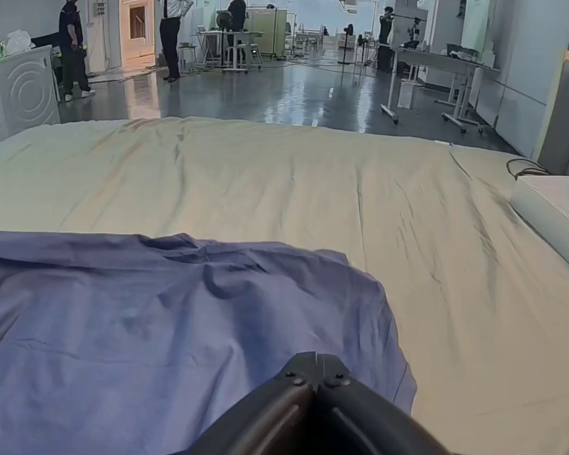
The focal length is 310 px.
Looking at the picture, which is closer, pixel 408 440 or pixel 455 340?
pixel 408 440

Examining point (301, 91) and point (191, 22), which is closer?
point (301, 91)

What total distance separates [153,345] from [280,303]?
13.6 cm

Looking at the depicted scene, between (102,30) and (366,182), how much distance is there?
26.642ft

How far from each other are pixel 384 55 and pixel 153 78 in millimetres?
4384

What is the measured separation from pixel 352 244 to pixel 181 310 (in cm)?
23.4

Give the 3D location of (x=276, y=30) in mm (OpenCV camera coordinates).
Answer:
(-237, -4021, 5521)

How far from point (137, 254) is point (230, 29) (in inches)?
242.61

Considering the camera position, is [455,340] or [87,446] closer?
[87,446]

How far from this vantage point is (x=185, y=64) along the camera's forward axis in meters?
5.548

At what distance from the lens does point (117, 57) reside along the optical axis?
19.709ft

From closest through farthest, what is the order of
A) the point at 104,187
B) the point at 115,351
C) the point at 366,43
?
the point at 115,351
the point at 104,187
the point at 366,43

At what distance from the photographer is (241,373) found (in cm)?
25.9

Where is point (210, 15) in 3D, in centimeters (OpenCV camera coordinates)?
(-175.1, -472.2, 580.8)

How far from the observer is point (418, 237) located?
1.402 feet

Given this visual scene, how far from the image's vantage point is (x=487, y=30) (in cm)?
250.0

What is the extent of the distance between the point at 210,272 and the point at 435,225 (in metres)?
0.348

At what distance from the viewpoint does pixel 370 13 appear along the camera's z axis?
5333mm

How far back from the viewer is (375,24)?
210.03 inches

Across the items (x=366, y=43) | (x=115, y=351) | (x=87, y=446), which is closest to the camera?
(x=87, y=446)

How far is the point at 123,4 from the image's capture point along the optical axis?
5473 millimetres

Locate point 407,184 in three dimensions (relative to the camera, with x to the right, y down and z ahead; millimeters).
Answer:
(240, -86, 570)

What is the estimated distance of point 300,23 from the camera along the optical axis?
18.735 feet
